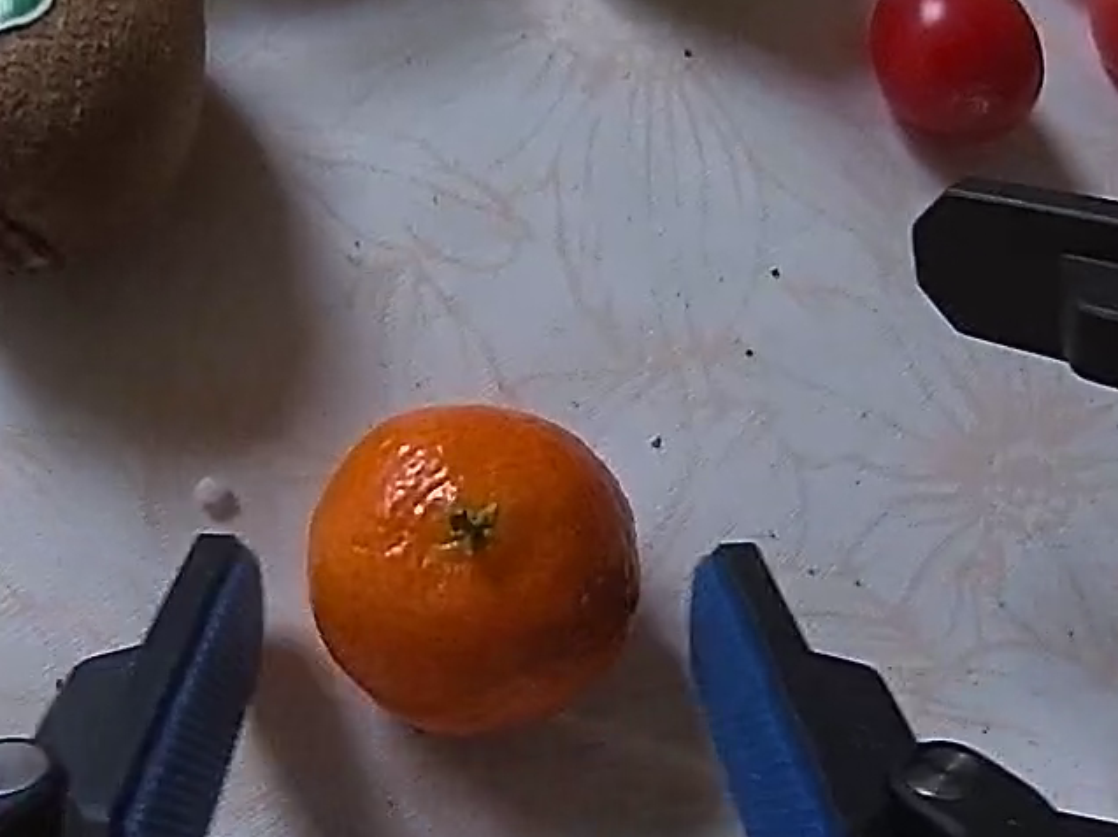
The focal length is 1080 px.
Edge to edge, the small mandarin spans 3.5 centimeters.
